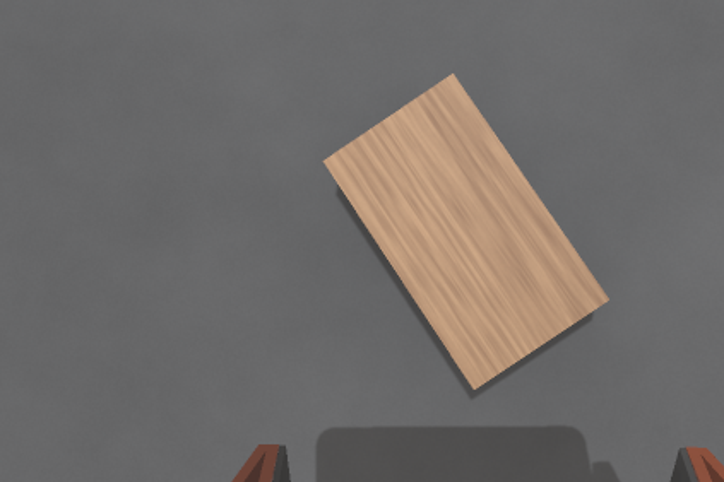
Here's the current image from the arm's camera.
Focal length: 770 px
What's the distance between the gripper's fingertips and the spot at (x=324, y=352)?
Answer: 95 mm
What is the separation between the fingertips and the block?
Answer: 72 mm
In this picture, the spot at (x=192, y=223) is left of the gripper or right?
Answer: left
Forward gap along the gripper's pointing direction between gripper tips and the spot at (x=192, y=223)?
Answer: 98 mm
